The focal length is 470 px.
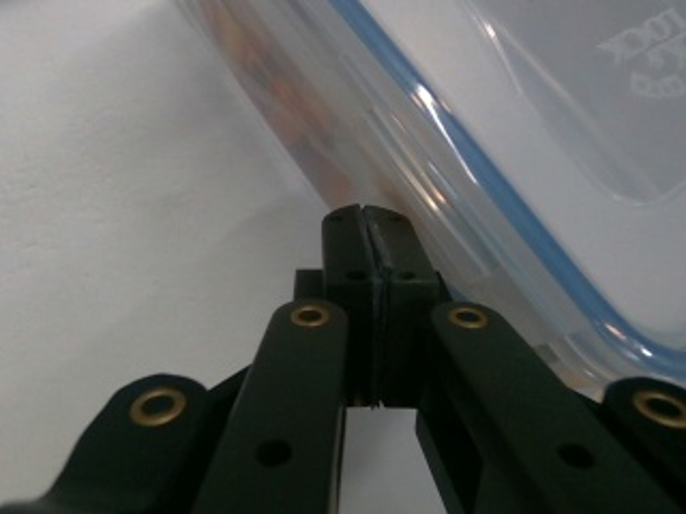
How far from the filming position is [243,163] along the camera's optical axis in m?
0.15

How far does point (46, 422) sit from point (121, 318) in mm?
30

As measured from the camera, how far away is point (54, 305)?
0.392 ft

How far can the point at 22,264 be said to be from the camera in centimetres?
12.2

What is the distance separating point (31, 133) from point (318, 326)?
11.9cm

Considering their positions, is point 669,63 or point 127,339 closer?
point 127,339

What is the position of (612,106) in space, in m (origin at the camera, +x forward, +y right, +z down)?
(0.198, 0.113, -0.064)

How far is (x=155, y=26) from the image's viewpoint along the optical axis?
6.36 inches

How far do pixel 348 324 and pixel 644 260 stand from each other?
0.474 ft

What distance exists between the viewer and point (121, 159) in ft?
0.46

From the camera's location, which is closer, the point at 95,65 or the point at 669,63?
the point at 95,65

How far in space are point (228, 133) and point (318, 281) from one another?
0.08 metres

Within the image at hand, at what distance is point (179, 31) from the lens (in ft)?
0.54

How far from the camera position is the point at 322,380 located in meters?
0.06

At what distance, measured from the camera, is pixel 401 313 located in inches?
3.26

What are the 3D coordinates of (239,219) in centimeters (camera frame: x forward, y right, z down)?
(14.1, -3.2, -1.1)

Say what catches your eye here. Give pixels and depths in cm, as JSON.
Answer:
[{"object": "lid", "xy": [624, 97], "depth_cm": 20.3}]

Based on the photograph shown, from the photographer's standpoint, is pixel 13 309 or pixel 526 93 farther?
pixel 526 93
